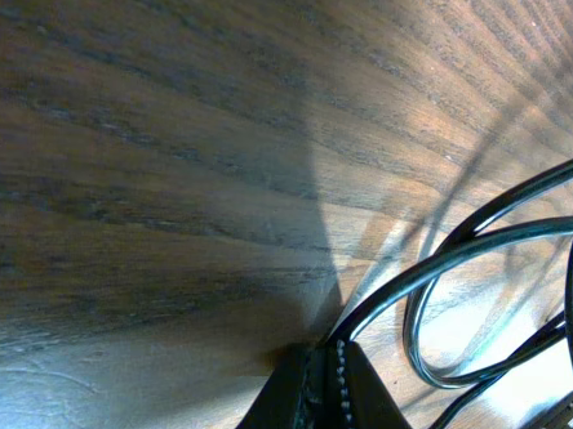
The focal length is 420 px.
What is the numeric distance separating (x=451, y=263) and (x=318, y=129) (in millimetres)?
57

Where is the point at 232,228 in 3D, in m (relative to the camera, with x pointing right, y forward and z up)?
(-0.008, 0.067, -0.002)

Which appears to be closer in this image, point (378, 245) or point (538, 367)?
point (378, 245)

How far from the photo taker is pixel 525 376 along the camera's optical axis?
0.26 metres

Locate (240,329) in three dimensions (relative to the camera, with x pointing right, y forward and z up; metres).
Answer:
(-0.008, 0.079, -0.021)

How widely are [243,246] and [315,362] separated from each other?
0.04 metres

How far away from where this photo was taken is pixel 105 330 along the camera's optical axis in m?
0.06

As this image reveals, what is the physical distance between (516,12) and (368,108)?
42 mm

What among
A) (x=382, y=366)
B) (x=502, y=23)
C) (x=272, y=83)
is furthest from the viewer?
(x=382, y=366)

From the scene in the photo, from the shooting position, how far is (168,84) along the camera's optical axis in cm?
5.1

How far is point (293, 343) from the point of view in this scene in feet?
0.30

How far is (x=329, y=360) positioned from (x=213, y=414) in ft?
0.09

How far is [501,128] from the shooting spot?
0.10 metres

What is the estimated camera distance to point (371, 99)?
0.07 meters

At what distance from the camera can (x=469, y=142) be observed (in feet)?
0.31

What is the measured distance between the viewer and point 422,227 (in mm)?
100

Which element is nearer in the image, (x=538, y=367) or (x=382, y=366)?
(x=382, y=366)

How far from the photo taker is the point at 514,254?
14.4cm

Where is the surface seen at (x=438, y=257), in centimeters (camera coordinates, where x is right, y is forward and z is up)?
(3.8, 10.2, -1.1)

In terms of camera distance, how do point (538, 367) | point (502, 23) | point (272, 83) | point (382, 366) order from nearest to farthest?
point (272, 83)
point (502, 23)
point (382, 366)
point (538, 367)

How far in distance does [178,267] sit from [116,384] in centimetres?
2.2

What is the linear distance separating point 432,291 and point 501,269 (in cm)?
4.2

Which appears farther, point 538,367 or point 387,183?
point 538,367
